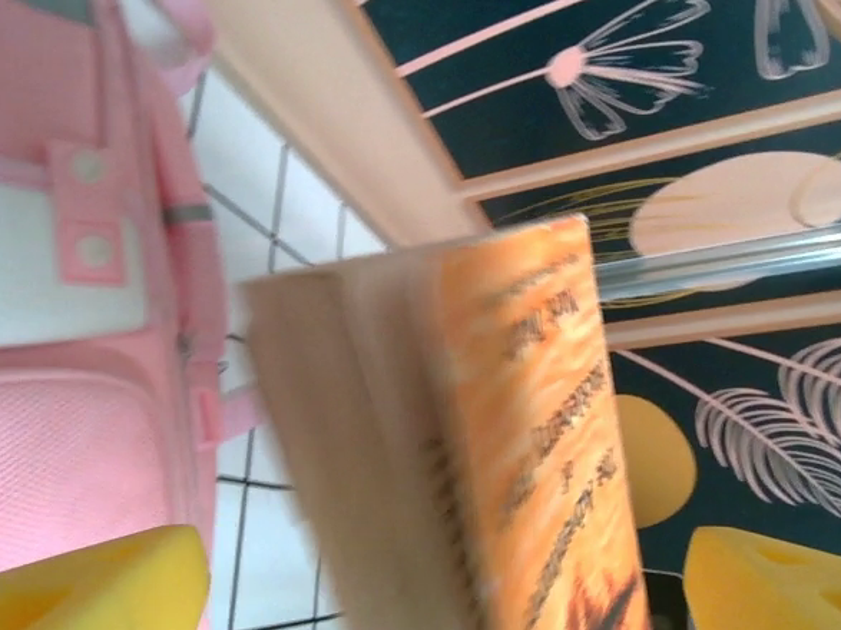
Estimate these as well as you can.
(1) If this photo were rotated a quarter turn clockwise, would the orange-brown book at (436, 385) end up below or above the strap at (194, 65)?
Solution: below
(2) Suppose a depth sensor read the orange-brown book at (436, 385) as exactly as far away as the strap at (194, 65), and the reading for the strap at (194, 65) was accurate. Was the reading for the orange-brown book at (436, 385) too high or too low?
Solution: too high
(3) In top-left-origin pixel coordinates, would checking whether the y of the orange-brown book at (436, 385) is below the y of the strap at (194, 65) numerically return true?
Solution: no
(4) To drag the strap at (194, 65) away from the orange-brown book at (436, 385), should I pull it leftward in the picture?
Solution: yes
